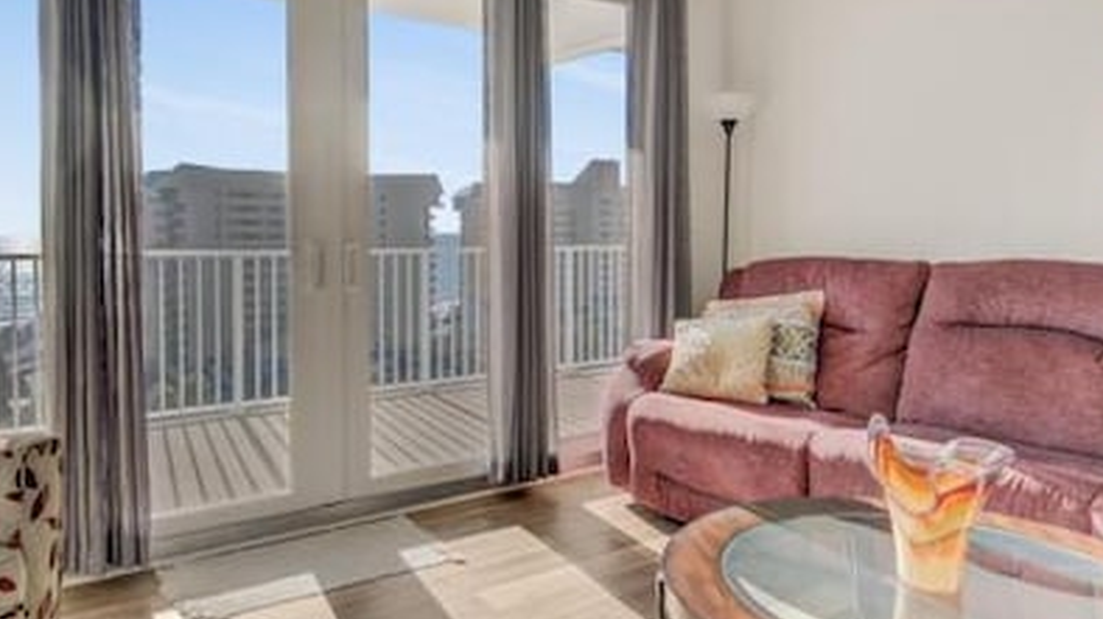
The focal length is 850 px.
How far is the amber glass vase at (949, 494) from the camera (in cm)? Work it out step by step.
Opposite edges: (941, 441), (941, 595)
True size ≈ 27.8 cm
Size in the image = 595 - 441 = 154 px
Distance from the camera = focal length * true size / size in the image = 850 * 27.8 / 154 = 153.4 cm
